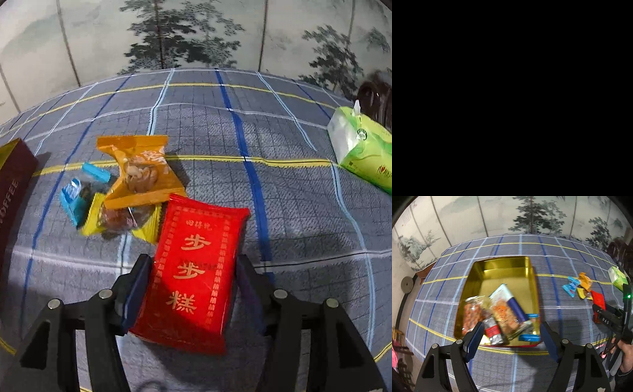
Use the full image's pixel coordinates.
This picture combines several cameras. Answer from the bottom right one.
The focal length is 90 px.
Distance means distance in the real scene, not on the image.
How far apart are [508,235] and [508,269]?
31.9 centimetres

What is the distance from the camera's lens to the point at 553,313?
0.687 feet

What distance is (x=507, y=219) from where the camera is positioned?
673 mm

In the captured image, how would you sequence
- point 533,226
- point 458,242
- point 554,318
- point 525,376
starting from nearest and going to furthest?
point 525,376 < point 554,318 < point 533,226 < point 458,242

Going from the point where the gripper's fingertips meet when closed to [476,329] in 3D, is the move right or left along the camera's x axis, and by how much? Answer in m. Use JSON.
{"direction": "left", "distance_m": 0.037}

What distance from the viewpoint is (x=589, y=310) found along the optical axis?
0.199m

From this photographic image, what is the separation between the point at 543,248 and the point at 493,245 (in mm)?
237

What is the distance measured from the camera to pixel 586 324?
18.2cm

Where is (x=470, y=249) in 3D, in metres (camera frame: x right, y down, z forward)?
(-0.227, -0.266, 0.414)

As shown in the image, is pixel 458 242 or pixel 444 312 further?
pixel 458 242

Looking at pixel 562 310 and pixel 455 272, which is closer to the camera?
pixel 562 310

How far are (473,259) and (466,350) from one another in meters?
0.386

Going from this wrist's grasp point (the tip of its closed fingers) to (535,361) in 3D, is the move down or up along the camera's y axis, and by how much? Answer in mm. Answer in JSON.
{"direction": "down", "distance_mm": 98}

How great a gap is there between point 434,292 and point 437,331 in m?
0.177

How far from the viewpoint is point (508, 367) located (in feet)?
0.524

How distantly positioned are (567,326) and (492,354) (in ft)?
0.607

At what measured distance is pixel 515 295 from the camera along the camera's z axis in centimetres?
24.6

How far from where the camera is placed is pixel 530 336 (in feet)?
0.576

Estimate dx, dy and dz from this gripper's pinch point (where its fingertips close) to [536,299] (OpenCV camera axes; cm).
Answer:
(5.1, -3.3, 6.0)

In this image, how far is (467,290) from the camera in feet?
0.738

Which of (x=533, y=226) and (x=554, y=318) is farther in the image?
(x=533, y=226)

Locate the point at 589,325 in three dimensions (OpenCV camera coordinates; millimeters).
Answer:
(211, 73, 180)

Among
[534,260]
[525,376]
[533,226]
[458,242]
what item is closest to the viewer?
[525,376]

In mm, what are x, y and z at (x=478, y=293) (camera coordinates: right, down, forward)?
(-100, -16, 261)

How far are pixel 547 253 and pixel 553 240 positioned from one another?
0.523 ft

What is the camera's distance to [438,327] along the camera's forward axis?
214 millimetres

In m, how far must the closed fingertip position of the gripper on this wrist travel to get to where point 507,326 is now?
0.042
